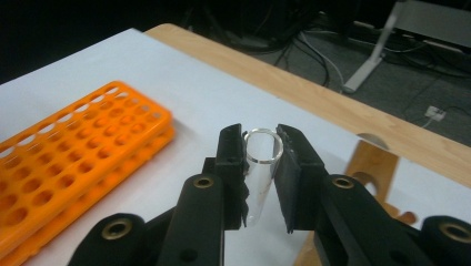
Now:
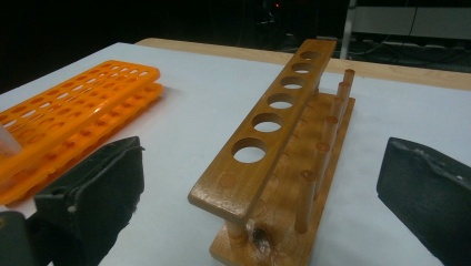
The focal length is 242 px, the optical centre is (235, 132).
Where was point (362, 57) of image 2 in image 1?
[397, 55]
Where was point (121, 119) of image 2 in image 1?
[122, 177]
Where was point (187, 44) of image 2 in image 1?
[209, 45]
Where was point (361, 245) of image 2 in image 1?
out of view
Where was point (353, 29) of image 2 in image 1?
[396, 25]
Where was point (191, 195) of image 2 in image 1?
out of view
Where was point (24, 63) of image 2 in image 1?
[28, 21]
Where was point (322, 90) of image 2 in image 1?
hidden
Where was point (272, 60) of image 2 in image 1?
[303, 95]
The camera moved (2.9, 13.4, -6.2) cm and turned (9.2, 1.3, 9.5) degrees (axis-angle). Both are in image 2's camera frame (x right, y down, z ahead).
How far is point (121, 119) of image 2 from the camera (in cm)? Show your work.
In image 1: (122, 177)
Lens distortion: small
Without the rotation = (122, 177) rotated by (-9.2, -1.3, -9.5) degrees = (122, 239)
Disparity in y = 239 - 119 = 120 px
Pixels from centre = 239 - 132 = 107 px
Depth = (focal length * move down - pixels from centre * move ahead) / disparity = (242 * 13.4 - 107 * (-6.2)) / 120 = (3242.8 - (-663.4)) / 120 = 3906.2 / 120 = 32.6 cm
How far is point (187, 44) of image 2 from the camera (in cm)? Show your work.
In image 1: (209, 45)
Lens distortion: small
Without the rotation = (209, 45) rotated by (-9.2, -1.3, -9.5) degrees = (194, 92)
Disparity in y = 92 - 44 = 48 px
Pixels from centre = 92 - 132 = -40 px
Depth = (focal length * move down - pixels from centre * move ahead) / disparity = (242 * 13.4 - (-40) * (-6.2)) / 48 = (3242.8 - 248) / 48 = 2994.8 / 48 = 62.4 cm
